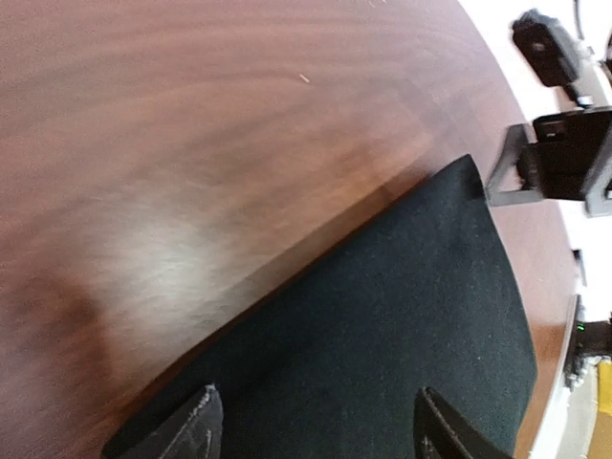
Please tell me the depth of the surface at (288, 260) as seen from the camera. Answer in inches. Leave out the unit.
5.6

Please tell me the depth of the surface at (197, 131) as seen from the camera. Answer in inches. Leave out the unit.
5.0

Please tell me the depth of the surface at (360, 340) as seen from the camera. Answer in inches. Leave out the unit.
5.7

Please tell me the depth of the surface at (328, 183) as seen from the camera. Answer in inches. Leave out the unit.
6.4

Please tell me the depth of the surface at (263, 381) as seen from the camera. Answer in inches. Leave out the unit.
4.5

